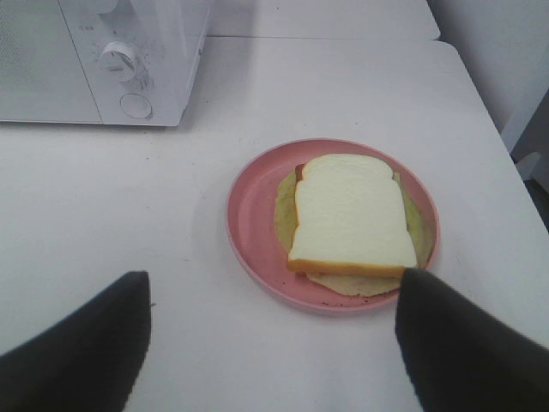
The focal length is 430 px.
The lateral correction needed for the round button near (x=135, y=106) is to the left.
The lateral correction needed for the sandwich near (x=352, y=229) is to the right.
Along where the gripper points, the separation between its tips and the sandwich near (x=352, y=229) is 9.6 in.
